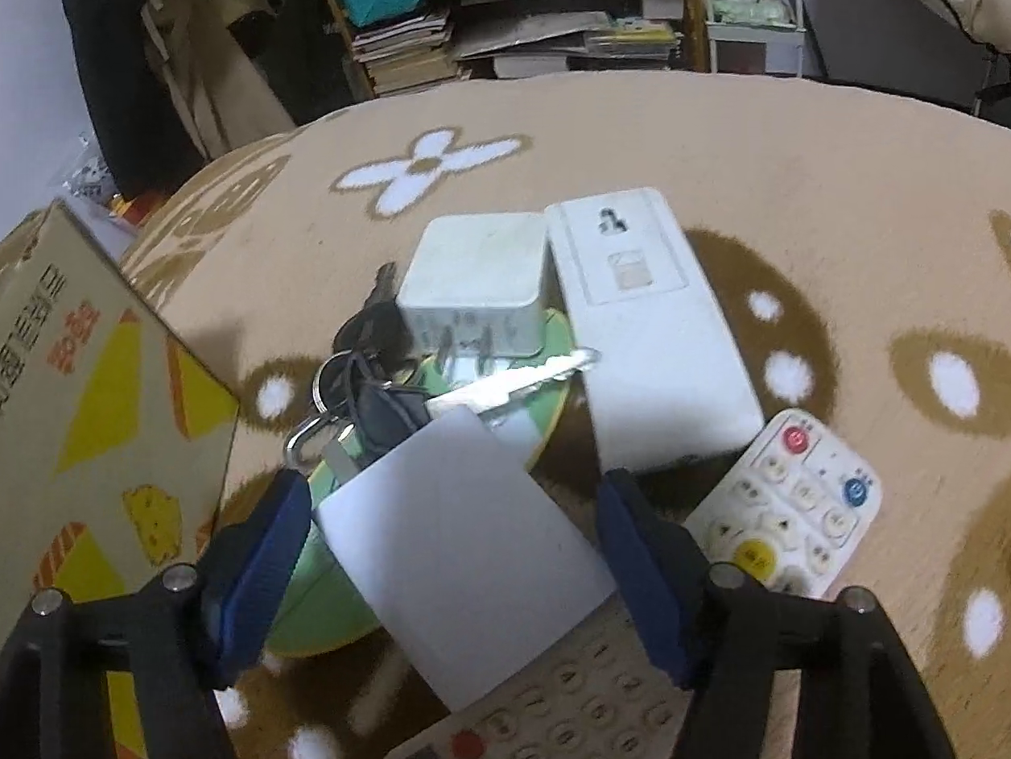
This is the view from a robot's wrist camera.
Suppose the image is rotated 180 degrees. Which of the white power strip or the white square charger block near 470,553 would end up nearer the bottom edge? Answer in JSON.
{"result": "the white power strip"}
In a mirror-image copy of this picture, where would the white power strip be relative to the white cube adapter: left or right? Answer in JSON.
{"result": "left"}
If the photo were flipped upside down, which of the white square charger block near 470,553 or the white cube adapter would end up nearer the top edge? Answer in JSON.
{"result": "the white square charger block"}
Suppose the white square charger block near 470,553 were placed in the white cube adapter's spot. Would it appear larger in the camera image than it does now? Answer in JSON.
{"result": "no"}
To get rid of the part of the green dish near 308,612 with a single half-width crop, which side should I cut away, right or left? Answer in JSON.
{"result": "left"}
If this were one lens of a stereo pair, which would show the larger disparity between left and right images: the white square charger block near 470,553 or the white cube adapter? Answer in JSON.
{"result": "the white square charger block"}
